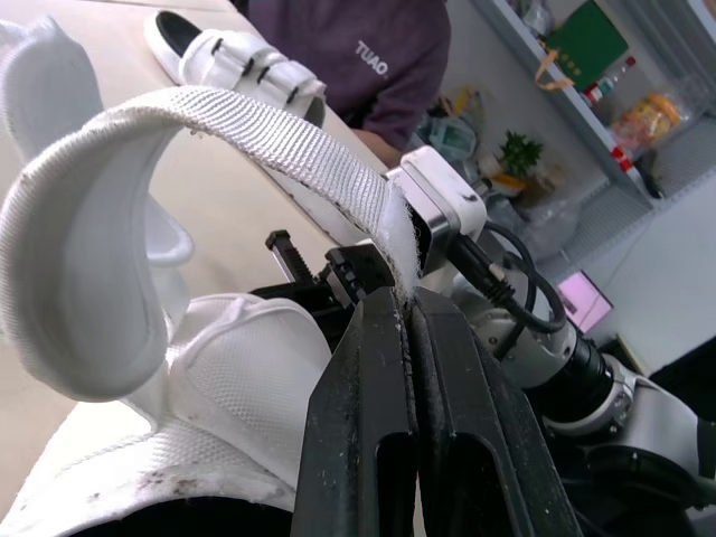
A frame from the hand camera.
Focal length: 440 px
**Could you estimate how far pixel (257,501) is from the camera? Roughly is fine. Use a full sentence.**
The distance between the lens and pixel (257,501) is 104 millimetres.

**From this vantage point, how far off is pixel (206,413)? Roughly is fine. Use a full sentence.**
Relative to the camera, pixel (206,413) sits at a depth of 115 millimetres.

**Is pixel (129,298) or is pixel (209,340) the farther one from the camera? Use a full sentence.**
Comparing how far pixel (129,298) and pixel (209,340) are from the camera, the farther is pixel (209,340).

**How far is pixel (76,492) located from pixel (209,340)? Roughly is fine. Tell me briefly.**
Straight-line distance, pixel (76,492) to pixel (209,340): 52 millimetres.

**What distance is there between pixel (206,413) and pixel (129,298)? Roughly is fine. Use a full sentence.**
The real-world distance between pixel (206,413) and pixel (129,298) is approximately 42 millimetres.

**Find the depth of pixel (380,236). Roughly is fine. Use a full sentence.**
In this image, the depth of pixel (380,236) is roughly 77 millimetres.

